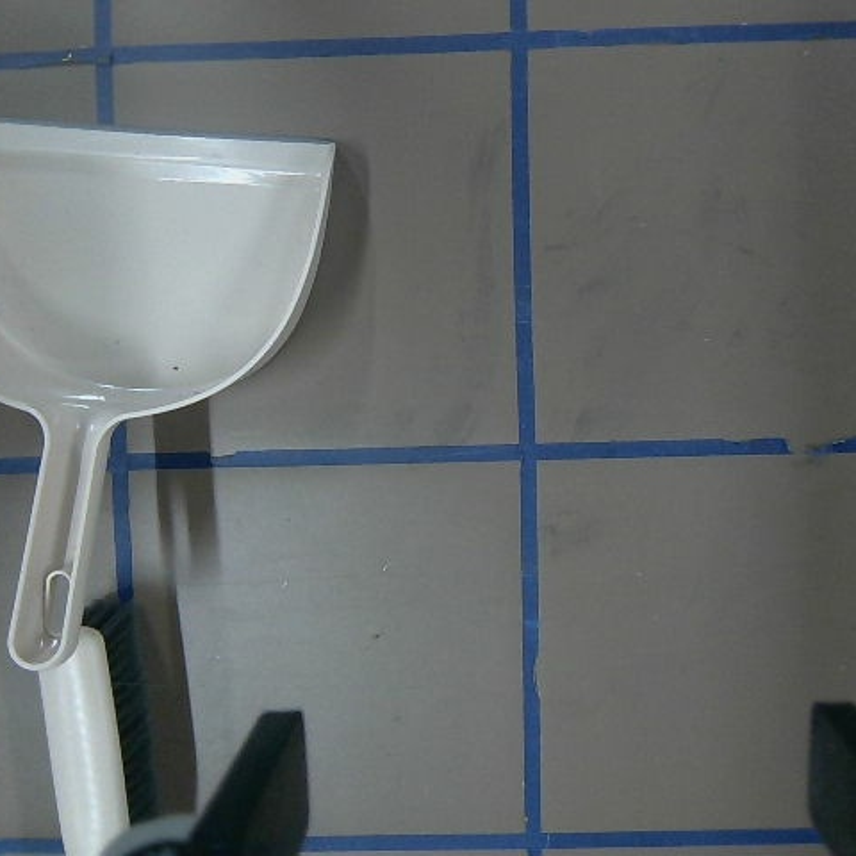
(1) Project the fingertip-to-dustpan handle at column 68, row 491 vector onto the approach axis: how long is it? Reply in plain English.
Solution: About 26.2 centimeters.
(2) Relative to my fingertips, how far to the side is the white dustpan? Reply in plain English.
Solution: It comes to 23.8 centimeters to the left.
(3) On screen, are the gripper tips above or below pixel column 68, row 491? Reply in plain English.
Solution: The gripper tips appear below pixel column 68, row 491 in the image.
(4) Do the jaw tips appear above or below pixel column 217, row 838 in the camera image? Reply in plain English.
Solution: In the camera image, the jaw tips are above pixel column 217, row 838.
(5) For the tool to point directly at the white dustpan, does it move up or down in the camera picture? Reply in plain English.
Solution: It has to go up to point at the white dustpan.
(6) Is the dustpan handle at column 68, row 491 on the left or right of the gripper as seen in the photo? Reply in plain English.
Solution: Going by the photo, left.
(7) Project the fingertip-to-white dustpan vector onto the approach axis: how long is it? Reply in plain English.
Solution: 33.8 centimeters ahead.
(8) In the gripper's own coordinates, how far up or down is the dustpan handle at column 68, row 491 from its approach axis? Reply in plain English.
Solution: 0.2 centimeters up.
